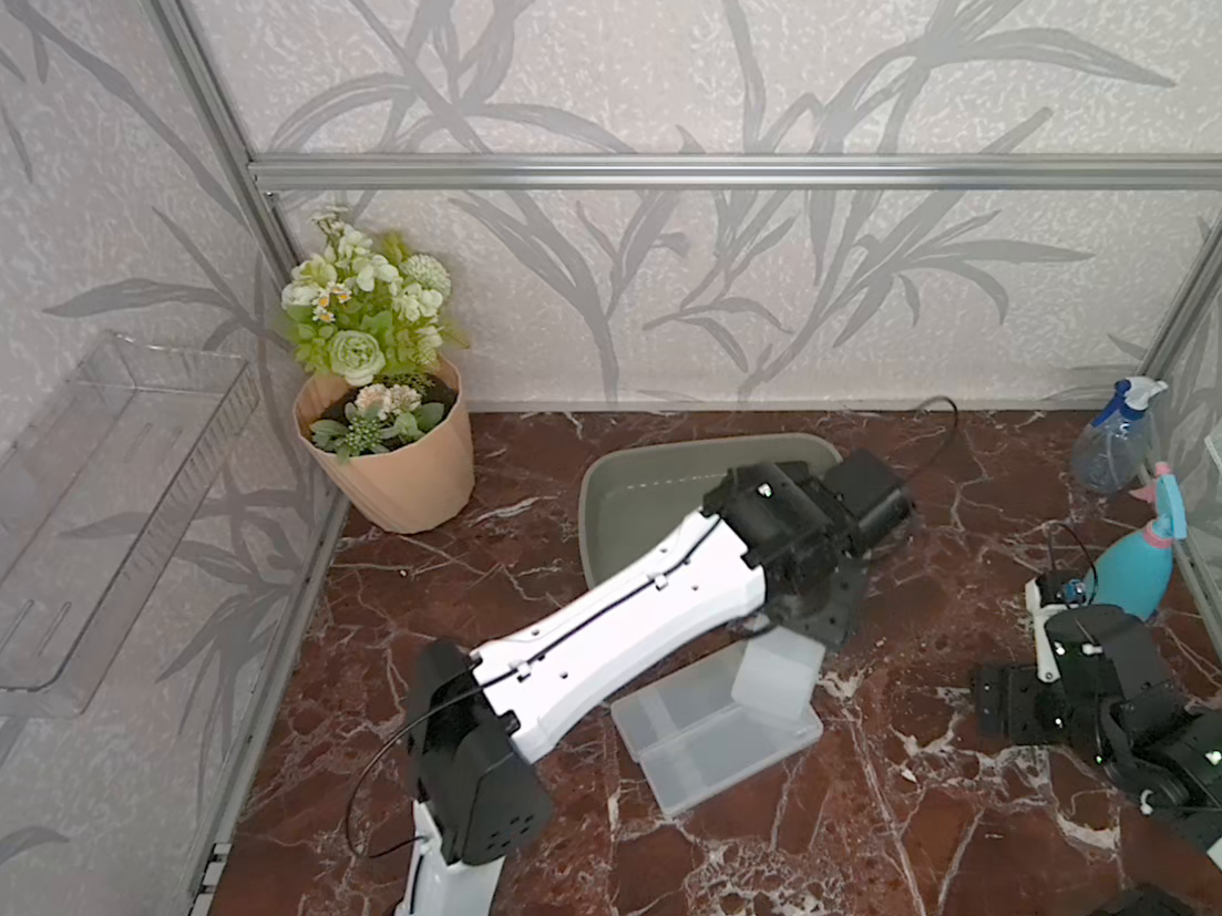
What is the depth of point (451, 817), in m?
0.48
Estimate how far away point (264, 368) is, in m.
1.04
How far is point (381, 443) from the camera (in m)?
0.96
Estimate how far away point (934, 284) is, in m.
1.12
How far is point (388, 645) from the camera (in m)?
0.98
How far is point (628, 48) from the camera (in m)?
0.88
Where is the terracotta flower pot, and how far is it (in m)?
(410, 487), 0.979 m
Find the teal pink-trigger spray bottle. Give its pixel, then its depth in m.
(1143, 562), 0.933 m
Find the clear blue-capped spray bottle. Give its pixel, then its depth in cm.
(1107, 456), 116.4 cm
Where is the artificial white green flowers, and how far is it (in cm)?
(366, 319), 92.4 cm
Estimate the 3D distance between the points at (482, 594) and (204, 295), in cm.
46.8
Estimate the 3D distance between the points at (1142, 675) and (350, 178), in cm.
95.7
